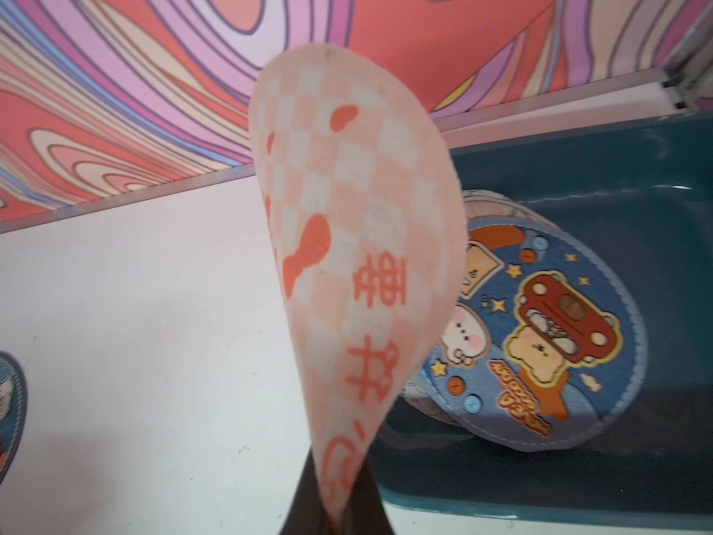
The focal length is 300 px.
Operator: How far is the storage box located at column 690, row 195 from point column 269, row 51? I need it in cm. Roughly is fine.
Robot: 42 cm
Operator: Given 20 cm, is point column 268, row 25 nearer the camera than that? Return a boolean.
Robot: false
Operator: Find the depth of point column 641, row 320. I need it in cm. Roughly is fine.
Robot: 24 cm
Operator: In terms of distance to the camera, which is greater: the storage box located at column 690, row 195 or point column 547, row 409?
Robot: the storage box located at column 690, row 195
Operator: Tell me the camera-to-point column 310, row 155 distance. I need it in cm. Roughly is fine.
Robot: 10 cm
